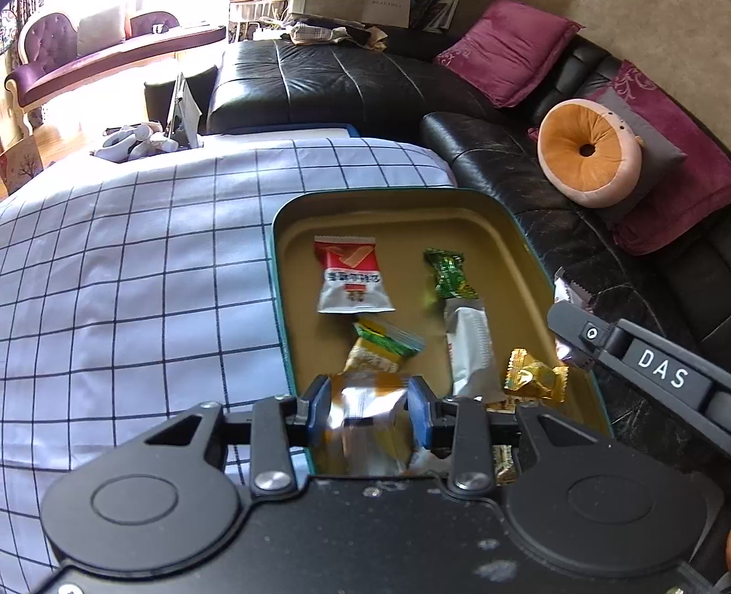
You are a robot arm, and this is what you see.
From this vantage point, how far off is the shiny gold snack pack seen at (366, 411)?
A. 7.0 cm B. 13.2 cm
B. 13.2 cm
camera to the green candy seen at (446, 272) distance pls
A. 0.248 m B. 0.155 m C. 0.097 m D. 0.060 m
A. 0.248 m
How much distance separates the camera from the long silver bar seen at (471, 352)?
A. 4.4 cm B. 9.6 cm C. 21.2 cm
C. 21.2 cm
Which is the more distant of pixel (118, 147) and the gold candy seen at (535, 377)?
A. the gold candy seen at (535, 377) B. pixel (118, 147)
B. pixel (118, 147)
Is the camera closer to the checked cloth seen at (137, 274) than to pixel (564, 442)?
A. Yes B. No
B. No
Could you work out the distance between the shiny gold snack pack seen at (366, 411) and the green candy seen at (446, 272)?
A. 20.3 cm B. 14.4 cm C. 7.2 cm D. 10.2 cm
B. 14.4 cm
